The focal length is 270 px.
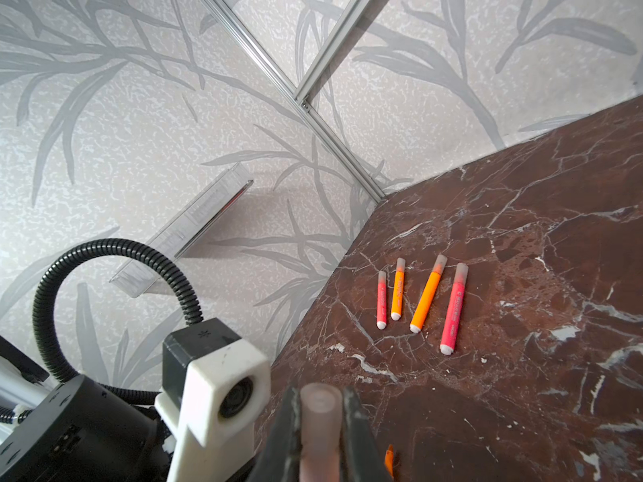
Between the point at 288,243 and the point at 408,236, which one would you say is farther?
the point at 288,243

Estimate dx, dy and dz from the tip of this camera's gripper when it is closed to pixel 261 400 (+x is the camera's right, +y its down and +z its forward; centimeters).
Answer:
(-2.6, 1.9, 3.3)

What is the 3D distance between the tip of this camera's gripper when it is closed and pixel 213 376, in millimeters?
43

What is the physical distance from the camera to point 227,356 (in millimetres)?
121

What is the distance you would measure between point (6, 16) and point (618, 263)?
1.096 meters

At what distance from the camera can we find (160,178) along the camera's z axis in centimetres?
66.2

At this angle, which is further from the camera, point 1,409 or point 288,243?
point 288,243

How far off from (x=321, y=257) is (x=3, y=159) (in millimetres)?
739

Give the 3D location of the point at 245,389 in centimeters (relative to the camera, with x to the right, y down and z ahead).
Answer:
(-3.4, 6.2, 12.0)

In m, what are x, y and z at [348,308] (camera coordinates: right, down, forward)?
(0.057, 0.137, 0.585)

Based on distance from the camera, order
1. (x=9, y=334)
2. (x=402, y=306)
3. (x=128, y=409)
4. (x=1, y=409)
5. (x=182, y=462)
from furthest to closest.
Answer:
(x=9, y=334) > (x=402, y=306) > (x=1, y=409) > (x=128, y=409) > (x=182, y=462)

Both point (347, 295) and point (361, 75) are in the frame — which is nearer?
point (347, 295)

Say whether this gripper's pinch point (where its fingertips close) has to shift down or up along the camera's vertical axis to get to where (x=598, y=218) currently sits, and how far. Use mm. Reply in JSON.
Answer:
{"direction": "up", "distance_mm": 75}

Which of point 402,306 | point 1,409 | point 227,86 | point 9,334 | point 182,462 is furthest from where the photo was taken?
point 227,86

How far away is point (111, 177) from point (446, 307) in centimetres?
73.5

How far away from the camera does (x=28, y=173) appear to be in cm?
55.4

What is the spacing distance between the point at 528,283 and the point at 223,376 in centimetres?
35.6

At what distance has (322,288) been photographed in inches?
29.74

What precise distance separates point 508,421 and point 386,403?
145 millimetres

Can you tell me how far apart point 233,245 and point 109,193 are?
29.6 centimetres

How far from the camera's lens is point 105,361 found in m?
0.585

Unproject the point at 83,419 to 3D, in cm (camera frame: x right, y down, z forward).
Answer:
(-13.1, 9.2, 14.6)

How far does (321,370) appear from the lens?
506 millimetres

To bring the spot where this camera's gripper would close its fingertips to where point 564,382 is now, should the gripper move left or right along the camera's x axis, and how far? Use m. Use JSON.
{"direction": "right", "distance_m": 0.215}

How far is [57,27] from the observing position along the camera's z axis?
1.959 feet

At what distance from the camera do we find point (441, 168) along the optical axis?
2.361 ft

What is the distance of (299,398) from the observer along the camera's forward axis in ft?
0.269
